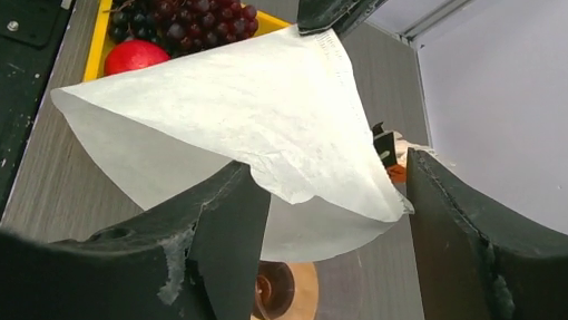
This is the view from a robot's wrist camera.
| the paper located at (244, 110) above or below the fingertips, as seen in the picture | Above |
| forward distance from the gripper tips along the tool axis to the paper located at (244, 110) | 0.9 cm |
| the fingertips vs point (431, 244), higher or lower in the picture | Higher |
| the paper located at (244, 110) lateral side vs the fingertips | Left |
